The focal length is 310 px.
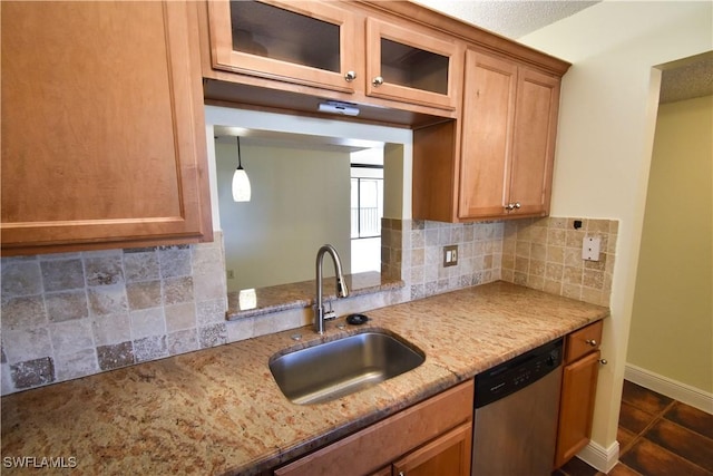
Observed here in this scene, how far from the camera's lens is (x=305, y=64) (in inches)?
40.7

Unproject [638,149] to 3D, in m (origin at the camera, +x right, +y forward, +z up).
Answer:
(1.34, 1.46, 0.42)

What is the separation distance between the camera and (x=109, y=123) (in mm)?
757

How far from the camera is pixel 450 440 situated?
109 cm

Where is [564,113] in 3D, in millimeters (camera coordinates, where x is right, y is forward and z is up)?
(1171, 1729, 703)

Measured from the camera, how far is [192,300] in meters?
1.16

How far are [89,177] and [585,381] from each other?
7.31 ft

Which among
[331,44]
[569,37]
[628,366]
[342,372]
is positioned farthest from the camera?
[628,366]

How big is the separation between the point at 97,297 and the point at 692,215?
3.33 metres

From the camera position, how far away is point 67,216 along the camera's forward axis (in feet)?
2.42

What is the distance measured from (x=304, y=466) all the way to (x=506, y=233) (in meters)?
1.83

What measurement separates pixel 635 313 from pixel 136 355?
3259 mm

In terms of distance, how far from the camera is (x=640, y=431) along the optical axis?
1.93 meters

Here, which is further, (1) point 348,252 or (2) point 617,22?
(1) point 348,252

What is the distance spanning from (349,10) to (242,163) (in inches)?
114

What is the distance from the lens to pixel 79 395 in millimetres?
936

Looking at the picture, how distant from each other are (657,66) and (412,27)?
1184 mm

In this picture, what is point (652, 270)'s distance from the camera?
2.30m

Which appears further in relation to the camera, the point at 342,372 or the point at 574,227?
the point at 574,227

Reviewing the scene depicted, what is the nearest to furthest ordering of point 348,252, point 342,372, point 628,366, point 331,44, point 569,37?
point 331,44 → point 342,372 → point 569,37 → point 628,366 → point 348,252

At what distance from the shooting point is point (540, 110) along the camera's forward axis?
5.42ft

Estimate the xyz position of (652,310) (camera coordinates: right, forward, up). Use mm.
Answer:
(2239, 2320, -548)

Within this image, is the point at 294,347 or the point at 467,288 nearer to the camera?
the point at 294,347
